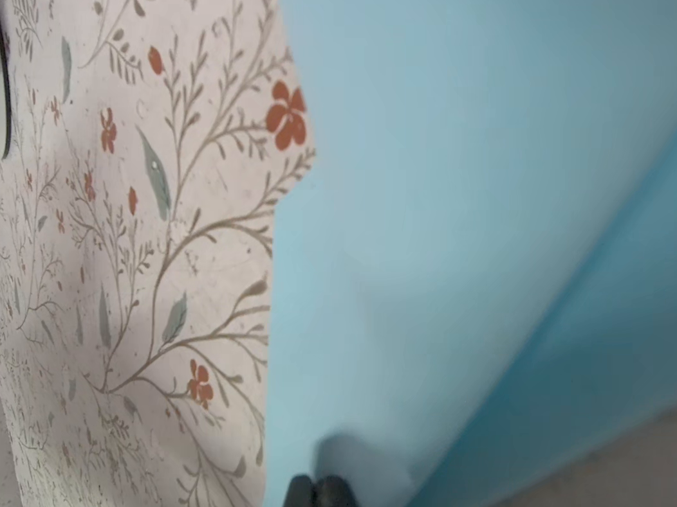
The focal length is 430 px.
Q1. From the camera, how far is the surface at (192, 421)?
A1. About 145 millimetres from the camera.

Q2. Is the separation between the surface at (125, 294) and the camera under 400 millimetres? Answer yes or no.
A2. yes

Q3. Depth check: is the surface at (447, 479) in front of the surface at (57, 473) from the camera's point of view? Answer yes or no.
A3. yes

